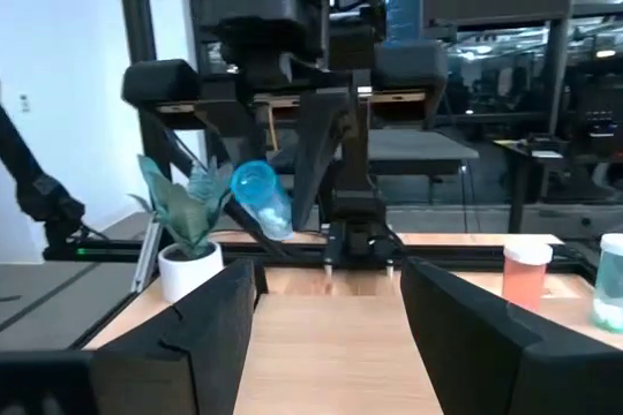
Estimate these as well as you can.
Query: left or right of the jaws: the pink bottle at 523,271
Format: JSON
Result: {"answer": "right"}
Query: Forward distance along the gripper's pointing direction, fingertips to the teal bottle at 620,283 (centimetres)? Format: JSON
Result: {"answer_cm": 11.3}
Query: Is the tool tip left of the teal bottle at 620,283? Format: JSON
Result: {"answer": true}
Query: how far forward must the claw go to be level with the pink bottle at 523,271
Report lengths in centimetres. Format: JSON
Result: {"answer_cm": 11.0}
